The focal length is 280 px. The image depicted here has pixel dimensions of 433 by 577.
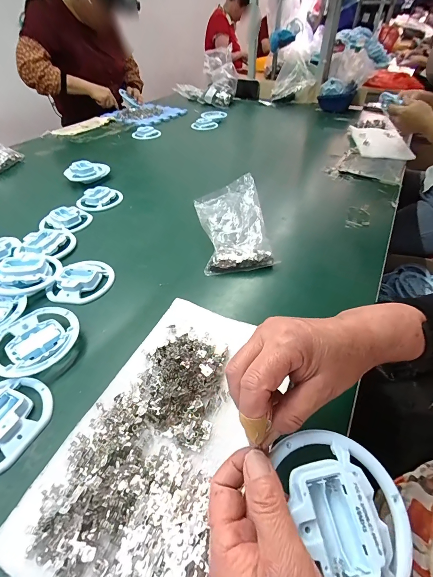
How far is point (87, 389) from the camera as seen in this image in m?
0.339

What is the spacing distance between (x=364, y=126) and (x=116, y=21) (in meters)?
1.304

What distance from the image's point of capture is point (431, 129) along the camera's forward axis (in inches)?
30.36

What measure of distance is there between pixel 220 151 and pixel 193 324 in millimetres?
1056

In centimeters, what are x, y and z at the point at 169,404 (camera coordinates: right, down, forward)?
(-4.9, 12.1, 29.5)

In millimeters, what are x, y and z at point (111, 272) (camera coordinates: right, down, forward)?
(-183, -27, 495)

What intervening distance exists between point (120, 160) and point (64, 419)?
85.5cm

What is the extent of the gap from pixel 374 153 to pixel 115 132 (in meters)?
0.955

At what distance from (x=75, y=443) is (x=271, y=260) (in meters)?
0.376

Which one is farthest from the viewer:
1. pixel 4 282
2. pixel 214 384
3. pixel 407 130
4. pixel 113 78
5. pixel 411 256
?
pixel 113 78

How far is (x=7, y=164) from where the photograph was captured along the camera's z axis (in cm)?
87.1

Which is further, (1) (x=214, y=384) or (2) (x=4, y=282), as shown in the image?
(2) (x=4, y=282)

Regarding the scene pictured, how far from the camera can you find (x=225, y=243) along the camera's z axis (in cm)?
50.6

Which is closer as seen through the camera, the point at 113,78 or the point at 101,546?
the point at 101,546

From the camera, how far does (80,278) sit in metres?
0.457

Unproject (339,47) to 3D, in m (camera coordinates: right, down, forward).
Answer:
(0.691, -1.358, 1.600)

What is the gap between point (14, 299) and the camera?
428mm

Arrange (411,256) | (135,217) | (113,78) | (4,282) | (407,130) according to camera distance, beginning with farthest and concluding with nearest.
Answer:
1. (113,78)
2. (411,256)
3. (407,130)
4. (135,217)
5. (4,282)

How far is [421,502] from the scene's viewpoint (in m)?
0.303

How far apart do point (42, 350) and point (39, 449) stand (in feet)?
0.407

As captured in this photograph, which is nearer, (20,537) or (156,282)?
(20,537)

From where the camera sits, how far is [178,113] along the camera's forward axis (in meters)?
1.312

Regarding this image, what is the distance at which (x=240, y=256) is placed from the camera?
1.637ft
